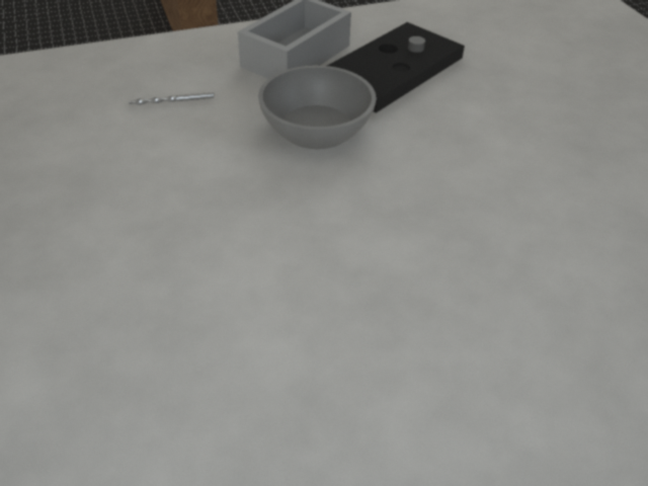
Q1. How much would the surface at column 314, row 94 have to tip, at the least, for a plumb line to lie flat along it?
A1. ~36 deg

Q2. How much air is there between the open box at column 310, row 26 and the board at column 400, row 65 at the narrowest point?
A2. ~0.018 m

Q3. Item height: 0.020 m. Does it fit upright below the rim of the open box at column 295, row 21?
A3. yep

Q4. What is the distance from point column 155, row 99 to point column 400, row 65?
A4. ~0.227 m

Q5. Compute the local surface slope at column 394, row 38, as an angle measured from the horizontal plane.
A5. ~1 deg

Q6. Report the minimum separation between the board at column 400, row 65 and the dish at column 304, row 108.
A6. ~0.010 m

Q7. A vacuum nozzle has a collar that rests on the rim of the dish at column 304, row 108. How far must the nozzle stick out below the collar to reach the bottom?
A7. ~0.029 m

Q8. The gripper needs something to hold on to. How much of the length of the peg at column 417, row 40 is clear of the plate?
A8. ~0.008 m

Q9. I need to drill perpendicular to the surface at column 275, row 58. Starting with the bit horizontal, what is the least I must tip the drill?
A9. ~0 deg

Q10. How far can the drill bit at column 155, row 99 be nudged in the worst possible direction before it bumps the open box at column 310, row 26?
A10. ~0.054 m

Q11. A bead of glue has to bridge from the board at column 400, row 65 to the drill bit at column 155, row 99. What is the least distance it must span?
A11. ~0.096 m

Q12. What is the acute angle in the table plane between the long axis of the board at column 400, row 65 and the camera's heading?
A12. ~41 deg

